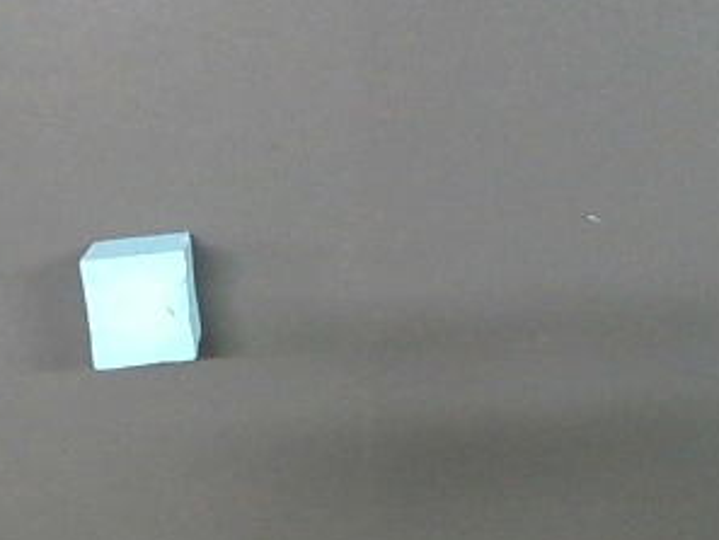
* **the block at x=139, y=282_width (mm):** 60
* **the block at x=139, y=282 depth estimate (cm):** 51
